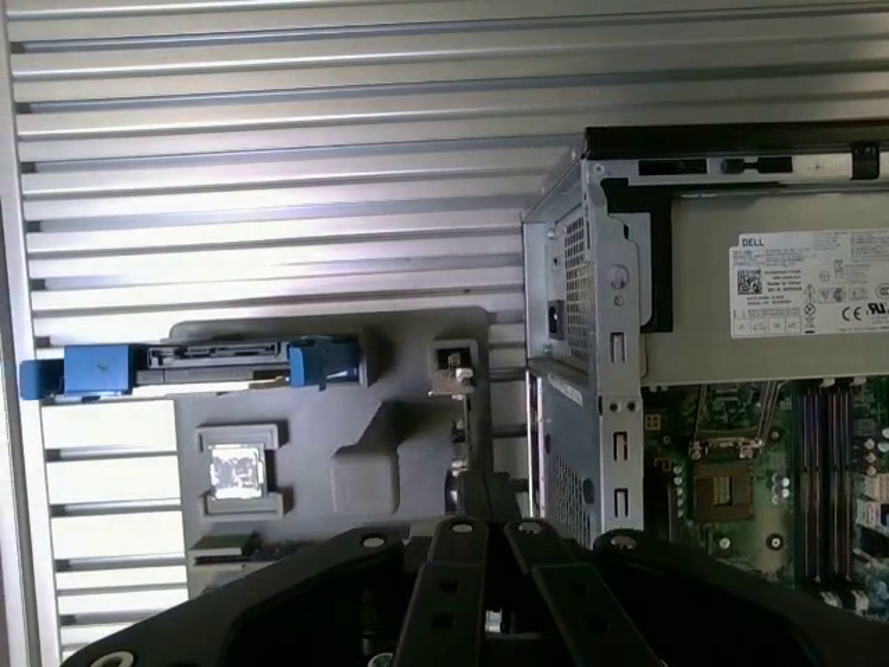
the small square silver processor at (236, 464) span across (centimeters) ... 3.6
